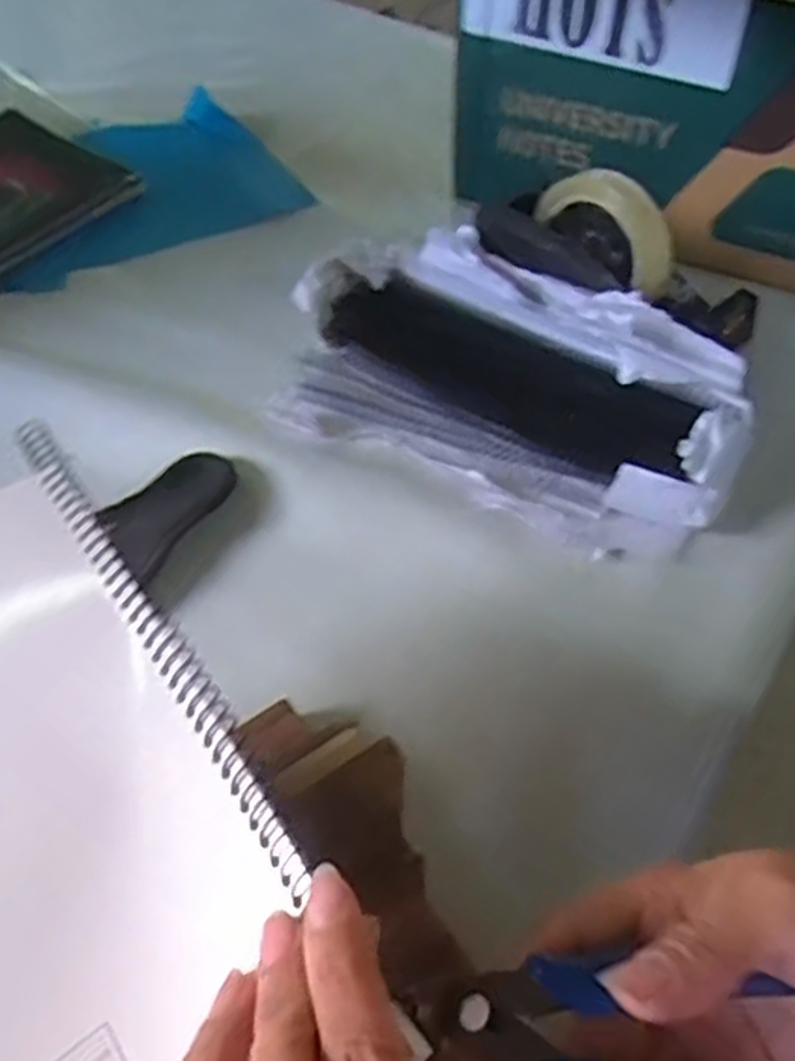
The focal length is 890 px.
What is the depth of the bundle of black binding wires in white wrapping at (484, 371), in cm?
56.7
